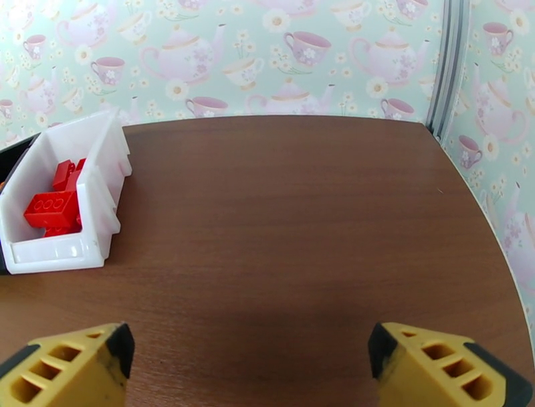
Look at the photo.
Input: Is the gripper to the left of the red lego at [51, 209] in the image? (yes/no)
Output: no
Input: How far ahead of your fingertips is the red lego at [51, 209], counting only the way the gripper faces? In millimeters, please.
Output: 132 mm or so.
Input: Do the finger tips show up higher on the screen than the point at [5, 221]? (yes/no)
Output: No.
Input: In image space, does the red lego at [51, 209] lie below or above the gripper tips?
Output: The red lego at [51, 209] appears above the gripper tips in the photo.
